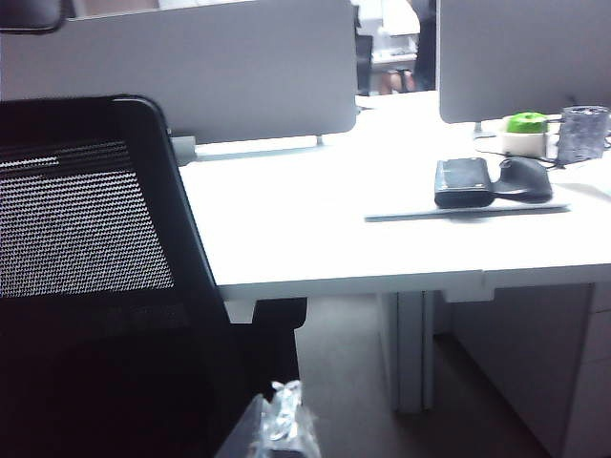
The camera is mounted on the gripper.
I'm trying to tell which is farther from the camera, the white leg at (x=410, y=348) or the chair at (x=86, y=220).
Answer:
white leg
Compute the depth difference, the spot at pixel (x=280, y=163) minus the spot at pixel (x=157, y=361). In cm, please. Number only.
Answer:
49.3
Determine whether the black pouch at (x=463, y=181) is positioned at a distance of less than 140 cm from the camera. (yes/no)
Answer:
Yes
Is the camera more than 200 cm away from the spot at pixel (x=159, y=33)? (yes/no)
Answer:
No
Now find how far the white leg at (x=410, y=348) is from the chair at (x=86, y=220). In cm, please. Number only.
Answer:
98.5
